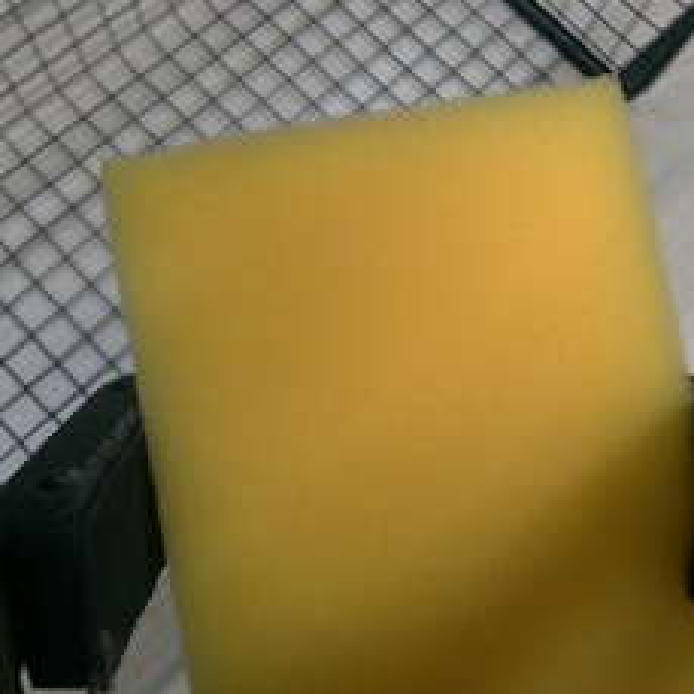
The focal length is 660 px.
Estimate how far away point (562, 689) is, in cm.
7.9
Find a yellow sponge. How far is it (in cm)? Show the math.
Location: (410, 377)
Opposite edges: (159, 489), (687, 397)
Size in pixels = sqrt((687 - 159)^2 + (489 - 397)^2) = 536 px
Actual size: about 6.7 cm
Distance from the camera = focal length * actual size / size in pixels = 660 * 6.7 / 536 = 8.2 cm
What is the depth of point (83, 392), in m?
0.218
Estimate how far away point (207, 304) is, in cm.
7.8
